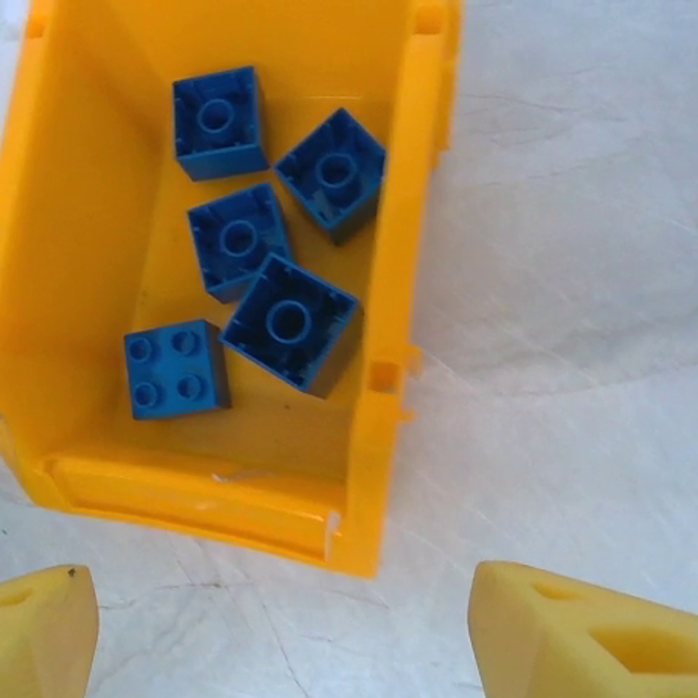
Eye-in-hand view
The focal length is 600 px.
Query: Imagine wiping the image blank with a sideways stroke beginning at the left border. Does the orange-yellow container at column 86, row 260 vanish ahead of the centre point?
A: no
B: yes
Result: B
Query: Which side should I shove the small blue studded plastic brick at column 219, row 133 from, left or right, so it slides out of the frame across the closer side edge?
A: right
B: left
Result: A
